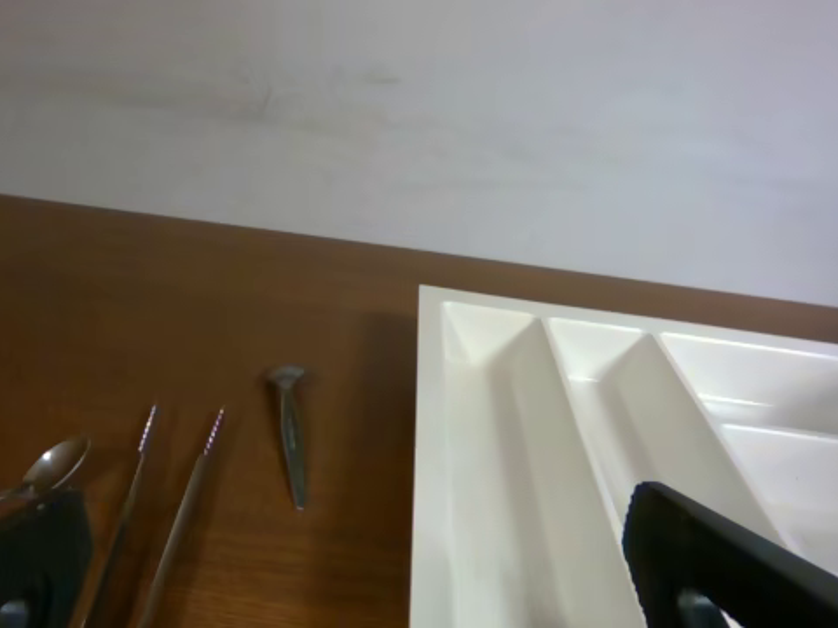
### Estimate the left/right move needed to align the gripper with the spoon seen at (54, 464).
1. 16.6 centimeters right
2. 16.6 centimeters left
2.

### how far is the spoon seen at (54, 464) in front of gripper along the direction its pointing
1. 9.6 centimeters
2. 16.7 centimeters
2.

